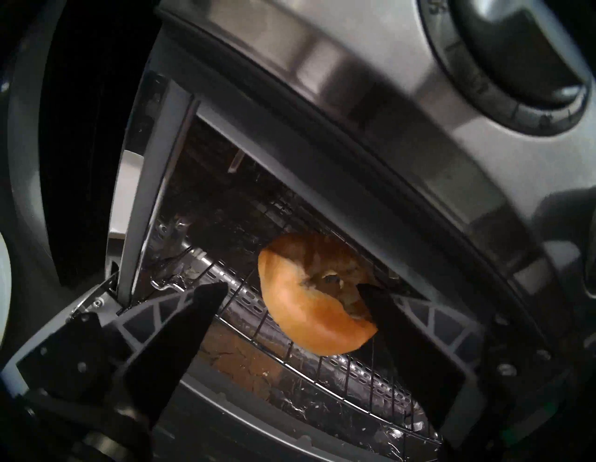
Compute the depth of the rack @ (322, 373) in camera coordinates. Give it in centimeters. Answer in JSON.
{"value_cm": 22.3}

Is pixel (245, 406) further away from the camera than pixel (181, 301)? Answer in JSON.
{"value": true}

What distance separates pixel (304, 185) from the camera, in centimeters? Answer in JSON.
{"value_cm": 7.8}

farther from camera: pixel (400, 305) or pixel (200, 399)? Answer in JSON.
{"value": "pixel (200, 399)"}

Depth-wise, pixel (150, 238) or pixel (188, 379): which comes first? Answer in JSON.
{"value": "pixel (150, 238)"}

